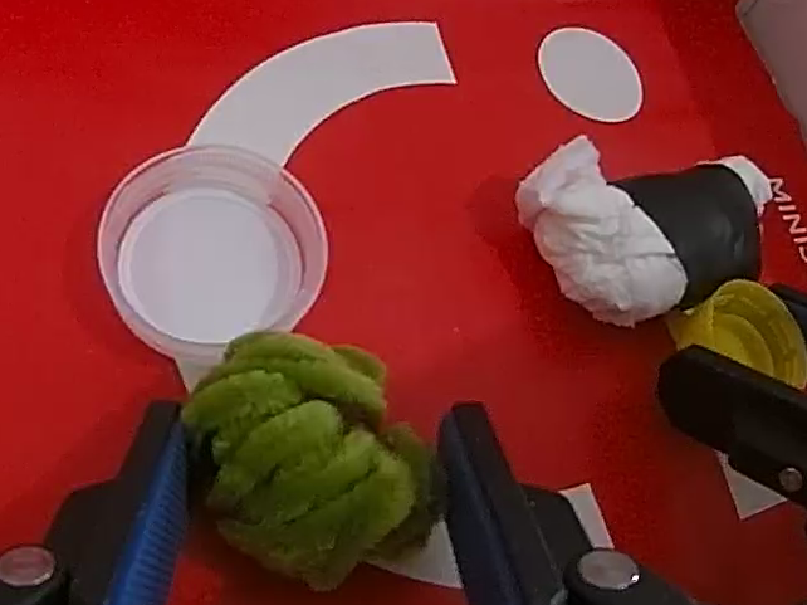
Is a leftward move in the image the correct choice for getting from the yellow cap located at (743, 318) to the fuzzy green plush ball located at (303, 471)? Yes
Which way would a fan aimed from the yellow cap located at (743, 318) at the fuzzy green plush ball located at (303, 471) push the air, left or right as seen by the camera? Left
